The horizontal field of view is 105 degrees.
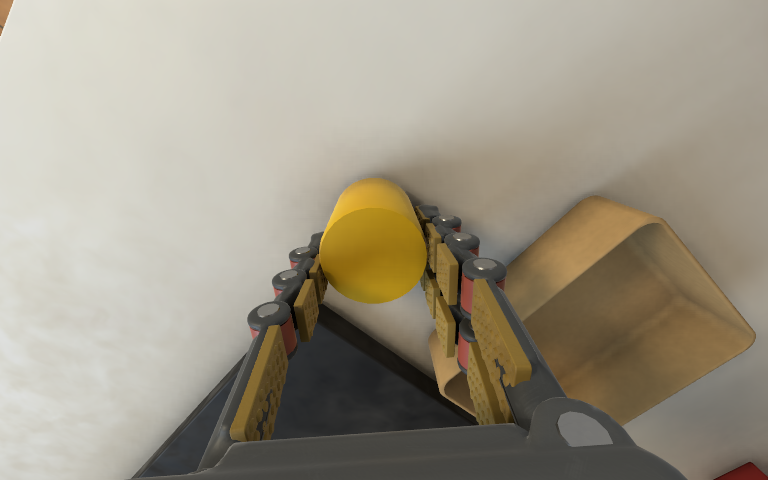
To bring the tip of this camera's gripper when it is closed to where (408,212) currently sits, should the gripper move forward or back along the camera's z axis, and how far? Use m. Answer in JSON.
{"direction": "back", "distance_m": 0.027}

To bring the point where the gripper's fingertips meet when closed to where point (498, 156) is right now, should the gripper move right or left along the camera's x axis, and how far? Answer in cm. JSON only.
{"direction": "right", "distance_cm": 7.6}

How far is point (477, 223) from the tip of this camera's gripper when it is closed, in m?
0.079

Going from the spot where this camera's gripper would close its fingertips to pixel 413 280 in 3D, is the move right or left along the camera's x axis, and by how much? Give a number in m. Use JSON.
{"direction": "right", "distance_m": 0.019}

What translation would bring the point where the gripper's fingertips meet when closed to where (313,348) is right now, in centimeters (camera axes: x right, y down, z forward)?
(-4.5, 6.8, 4.4)

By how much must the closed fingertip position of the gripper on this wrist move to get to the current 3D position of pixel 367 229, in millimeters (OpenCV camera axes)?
(-3, -14, -34)

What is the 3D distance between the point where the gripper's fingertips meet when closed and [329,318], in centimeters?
7.5

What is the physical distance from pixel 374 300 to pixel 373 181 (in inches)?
2.80

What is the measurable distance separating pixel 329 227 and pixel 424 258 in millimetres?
46

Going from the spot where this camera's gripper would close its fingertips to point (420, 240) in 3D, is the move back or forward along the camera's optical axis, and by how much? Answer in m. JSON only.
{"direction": "back", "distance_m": 0.031}

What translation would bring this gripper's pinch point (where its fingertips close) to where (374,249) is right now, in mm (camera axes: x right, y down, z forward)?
(0, -5, -30)

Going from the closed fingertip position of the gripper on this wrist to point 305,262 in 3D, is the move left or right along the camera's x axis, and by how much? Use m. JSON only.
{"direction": "left", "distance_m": 0.034}

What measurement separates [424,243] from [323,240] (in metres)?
0.046

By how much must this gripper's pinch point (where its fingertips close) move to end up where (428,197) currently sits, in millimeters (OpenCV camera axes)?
(34, -37, 27)

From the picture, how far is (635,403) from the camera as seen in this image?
0.696 feet

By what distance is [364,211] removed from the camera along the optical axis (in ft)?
0.430

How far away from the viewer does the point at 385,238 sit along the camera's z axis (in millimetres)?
136

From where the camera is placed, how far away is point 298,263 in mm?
148

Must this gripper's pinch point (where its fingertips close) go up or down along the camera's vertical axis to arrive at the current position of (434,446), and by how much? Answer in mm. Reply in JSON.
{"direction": "down", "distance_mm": 25}

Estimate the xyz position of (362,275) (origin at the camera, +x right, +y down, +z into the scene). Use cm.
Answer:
(-1.0, 1.7, 14.3)
